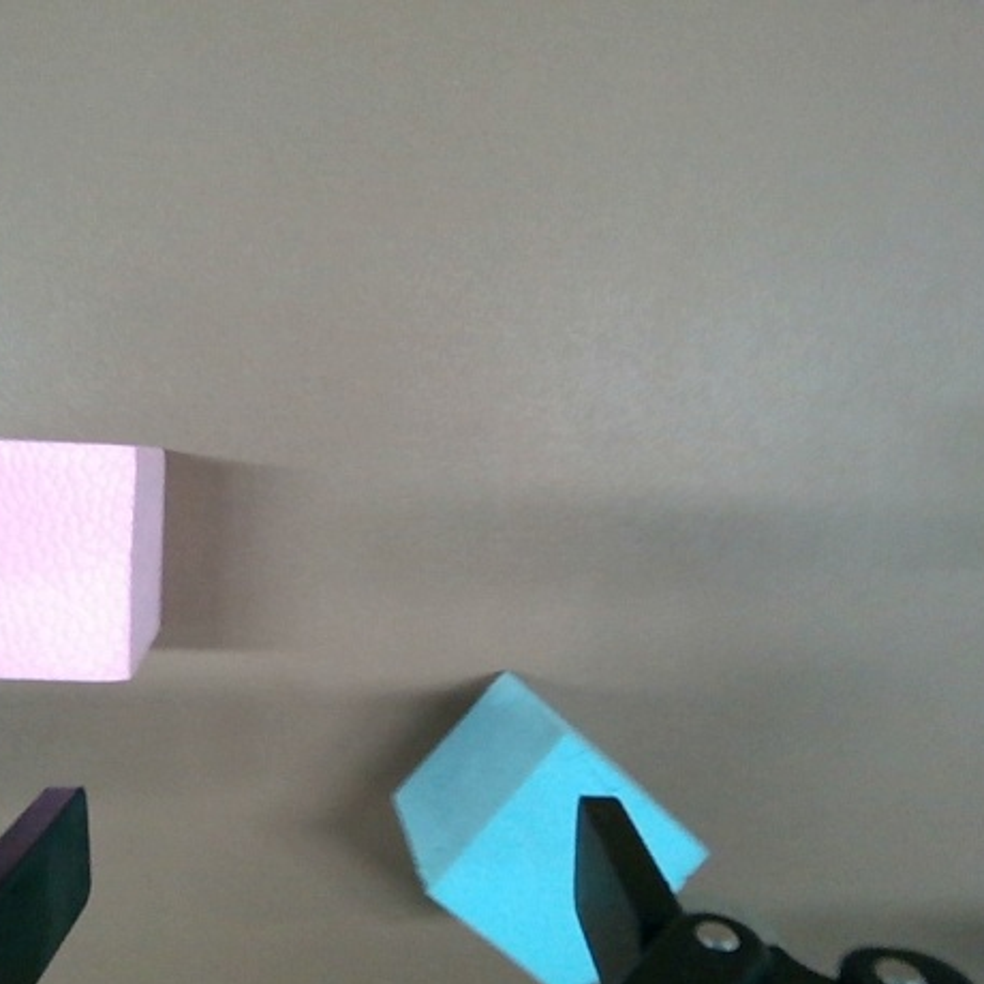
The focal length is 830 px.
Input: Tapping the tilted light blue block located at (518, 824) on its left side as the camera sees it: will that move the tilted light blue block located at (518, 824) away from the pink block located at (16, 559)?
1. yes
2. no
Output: 1.
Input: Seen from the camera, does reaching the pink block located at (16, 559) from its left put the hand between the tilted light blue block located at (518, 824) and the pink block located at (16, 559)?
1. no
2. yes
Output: 1.
